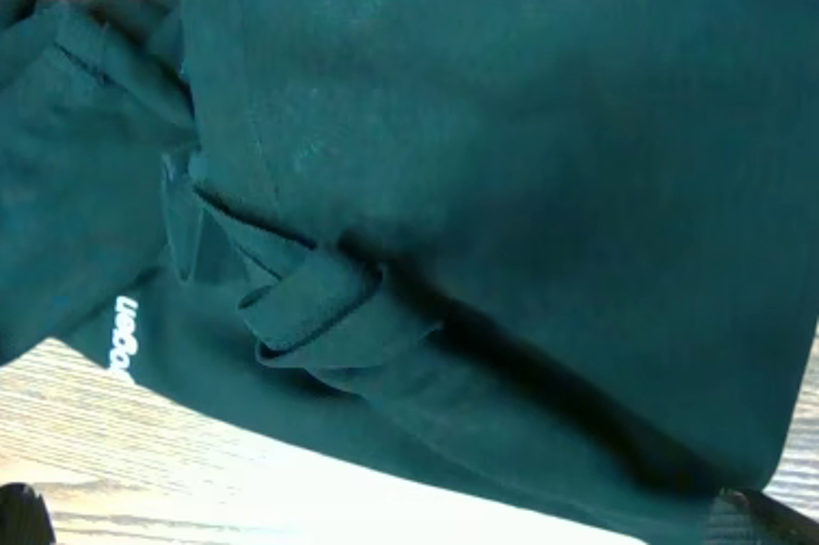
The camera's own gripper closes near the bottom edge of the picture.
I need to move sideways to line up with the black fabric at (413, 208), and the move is 1.1 centimetres to the right.
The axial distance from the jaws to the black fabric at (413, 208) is 14.3 centimetres.
